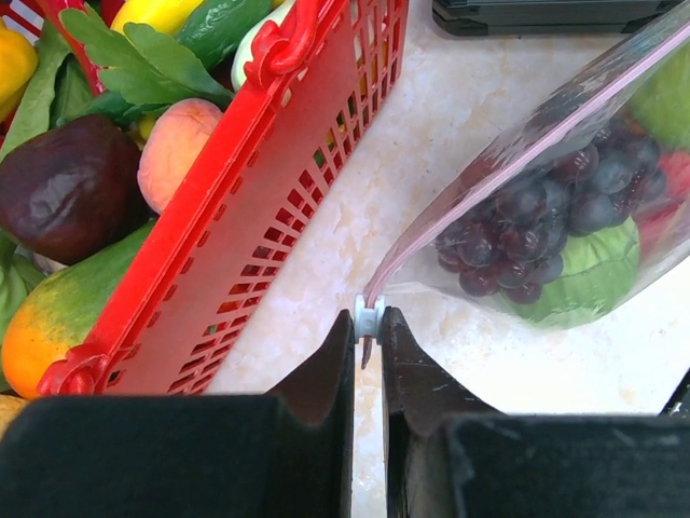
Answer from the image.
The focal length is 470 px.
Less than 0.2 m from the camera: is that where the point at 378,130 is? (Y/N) N
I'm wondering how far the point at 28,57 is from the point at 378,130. 26.7 cm
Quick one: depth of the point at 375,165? 41.8 cm
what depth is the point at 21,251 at 31.9 cm
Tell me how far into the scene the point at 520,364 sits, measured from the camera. 37.9 cm
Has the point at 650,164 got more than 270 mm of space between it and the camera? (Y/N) N
